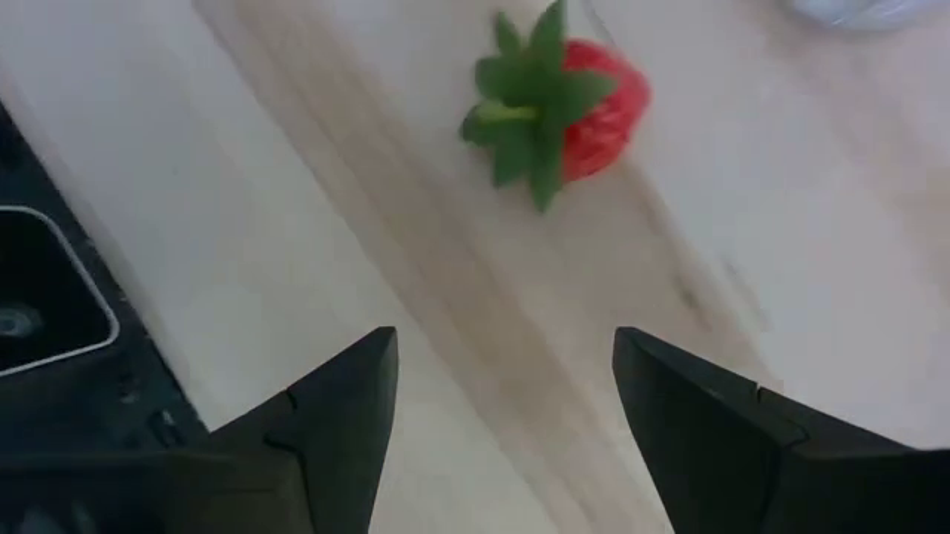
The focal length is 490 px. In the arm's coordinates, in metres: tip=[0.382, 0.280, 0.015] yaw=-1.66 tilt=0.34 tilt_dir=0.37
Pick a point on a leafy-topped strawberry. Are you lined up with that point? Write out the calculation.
Leafy-topped strawberry: pixel (561, 103)
Spot straight below the gripper: (524, 332)
Gap right in the picture: about 0.009 m
Gap up in the picture: about 0.056 m
Picture right, in the arm's axes = (cos(yaw), sin(yaw)) = (cos(-1.66), sin(-1.66)) = (-0.089, -0.996)
Picture up, in the arm's axes = (-sin(yaw), cos(yaw)) = (0.996, -0.089)
Move = gap right * picture right + gap up * picture up = 0.009 * (-0.089, -0.996) + 0.056 * (0.996, -0.089) = (0.055, -0.014) m
New position = tip + move = (0.382, 0.280) + (0.055, -0.014) = (0.437, 0.266) m
Distance to move = sqrt(0.055^2 + (-0.014)^2) = 0.057 m
Lined up (within 0.02 m)? 0.057 >= 0.02, so no
